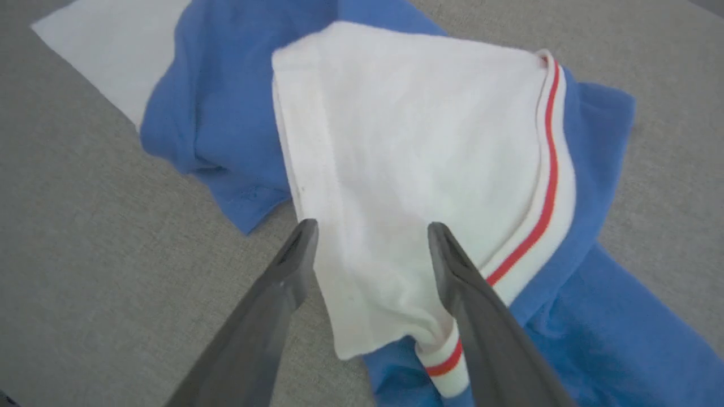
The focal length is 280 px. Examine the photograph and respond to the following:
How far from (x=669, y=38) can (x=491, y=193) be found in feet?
0.624

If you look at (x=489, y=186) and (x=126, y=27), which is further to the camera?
(x=126, y=27)

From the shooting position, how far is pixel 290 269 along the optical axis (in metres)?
0.079

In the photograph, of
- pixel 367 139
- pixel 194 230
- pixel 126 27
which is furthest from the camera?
pixel 126 27

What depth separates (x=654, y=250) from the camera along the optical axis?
0.433 feet

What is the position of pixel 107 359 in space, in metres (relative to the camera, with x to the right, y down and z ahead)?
(-0.124, 0.077, 0.129)

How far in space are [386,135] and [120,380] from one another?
0.170 m

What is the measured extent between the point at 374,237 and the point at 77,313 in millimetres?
155

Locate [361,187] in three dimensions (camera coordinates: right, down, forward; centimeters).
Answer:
(0.0, -0.6, 11.7)

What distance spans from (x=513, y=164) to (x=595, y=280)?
0.224 ft

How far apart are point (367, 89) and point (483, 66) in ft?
0.188

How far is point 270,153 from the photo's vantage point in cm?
12.3

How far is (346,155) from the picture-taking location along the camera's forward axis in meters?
0.117

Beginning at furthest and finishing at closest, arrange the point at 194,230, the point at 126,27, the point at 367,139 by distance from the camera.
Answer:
the point at 126,27, the point at 194,230, the point at 367,139

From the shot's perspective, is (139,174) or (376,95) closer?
(376,95)

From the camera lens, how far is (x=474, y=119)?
12.1 cm

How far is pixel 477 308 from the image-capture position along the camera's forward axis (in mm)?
70

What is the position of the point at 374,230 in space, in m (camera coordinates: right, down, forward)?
(0.005, 0.012, 0.118)

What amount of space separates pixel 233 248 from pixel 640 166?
0.702 ft

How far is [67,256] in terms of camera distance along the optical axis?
0.451ft

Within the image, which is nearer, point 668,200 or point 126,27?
point 668,200

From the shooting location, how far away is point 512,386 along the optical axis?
53 mm

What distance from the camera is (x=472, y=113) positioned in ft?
0.397
